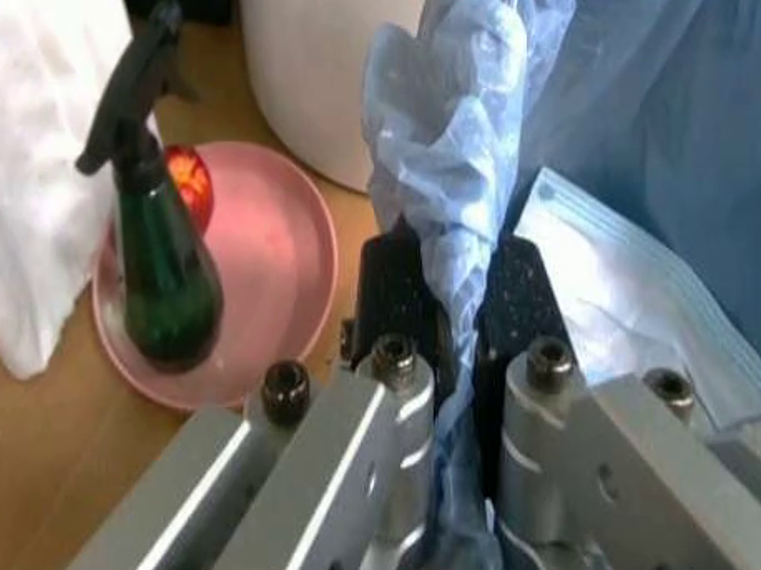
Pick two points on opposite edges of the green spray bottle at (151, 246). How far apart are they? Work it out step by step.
Actual size ~ 21.3 cm
Endpoints: (125, 51), (169, 370)
Size in the image = sqrt((169 - 125)**2 + (370 - 51)**2) = 322 px
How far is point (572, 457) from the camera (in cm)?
8.7
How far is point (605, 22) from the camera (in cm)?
18.8
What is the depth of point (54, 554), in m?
0.388
